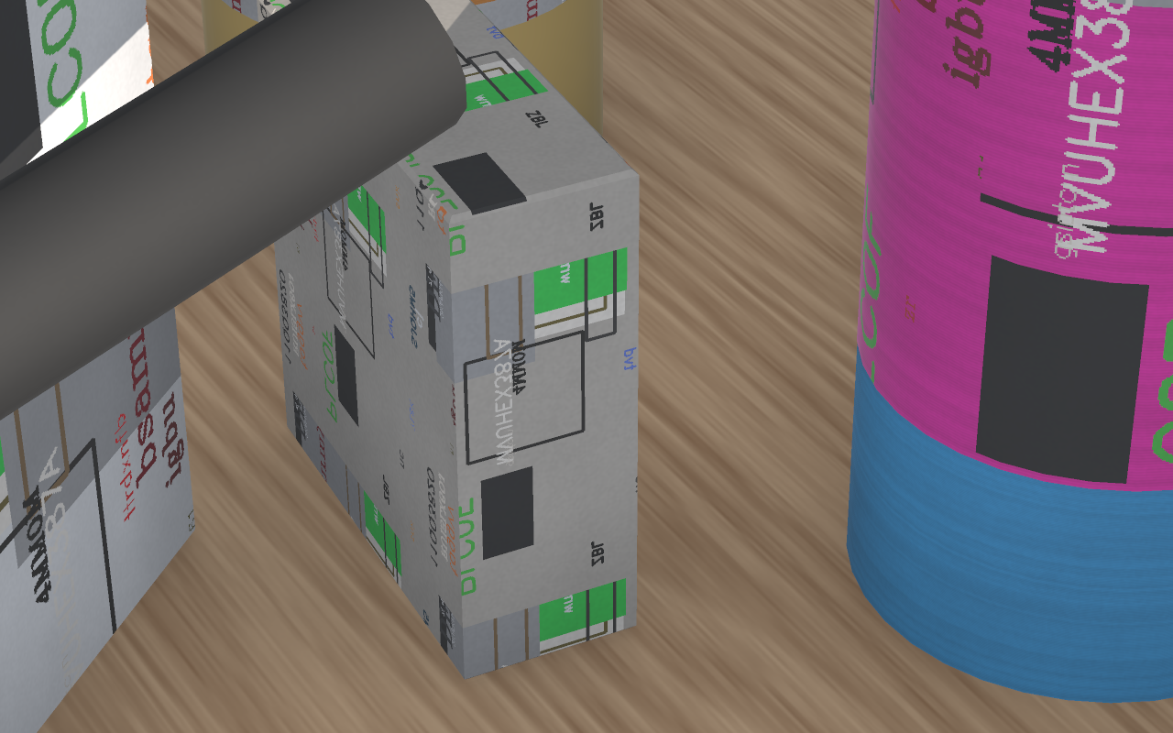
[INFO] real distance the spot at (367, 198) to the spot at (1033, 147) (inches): 4
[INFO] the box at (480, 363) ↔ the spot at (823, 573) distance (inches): 3
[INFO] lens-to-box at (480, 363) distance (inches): 18
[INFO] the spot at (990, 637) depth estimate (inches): 19
